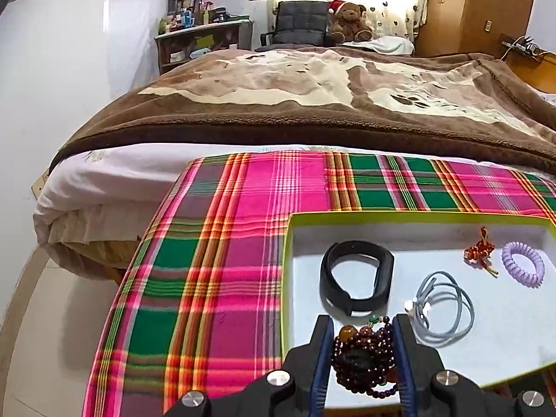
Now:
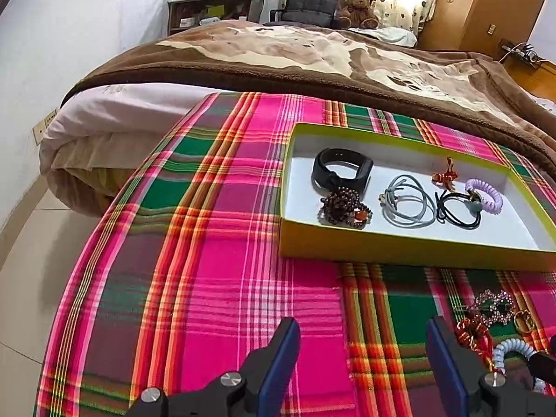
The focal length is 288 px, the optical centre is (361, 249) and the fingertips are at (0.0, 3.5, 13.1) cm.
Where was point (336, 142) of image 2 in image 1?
[346, 232]
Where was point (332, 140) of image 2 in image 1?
[341, 229]
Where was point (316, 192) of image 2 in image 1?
[327, 311]
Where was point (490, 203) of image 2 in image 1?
[532, 276]
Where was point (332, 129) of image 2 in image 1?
[340, 214]
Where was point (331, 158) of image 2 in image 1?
[341, 252]
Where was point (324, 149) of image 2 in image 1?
[332, 245]
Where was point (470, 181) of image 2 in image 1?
[507, 247]
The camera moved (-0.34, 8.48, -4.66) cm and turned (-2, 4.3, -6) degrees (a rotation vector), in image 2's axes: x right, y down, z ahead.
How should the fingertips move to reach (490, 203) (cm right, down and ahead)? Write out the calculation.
Match in image 1: (532, 276)
Lens distortion: too large to triangulate
Estimated depth ≈ 29.9 cm
Right of the camera ≈ 14.6 cm
Down from the camera ≈ -5.1 cm
Offset = (right, down, depth) - fingertips = (14.6, -5.1, 29.9) - (0.0, 3.5, 13.1) = (14.6, -8.6, 16.8) cm
Between the fingers? no
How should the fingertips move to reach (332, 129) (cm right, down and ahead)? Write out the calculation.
Match in image 1: (340, 214)
Lens distortion: too large to triangulate
Estimated depth ≈ 27.6 cm
Right of the camera ≈ -3.0 cm
Down from the camera ≈ -12.2 cm
Offset = (right, down, depth) - fingertips = (-3.0, -12.2, 27.6) - (0.0, 3.5, 13.1) = (-3.0, -15.7, 14.5) cm
Between the fingers? no
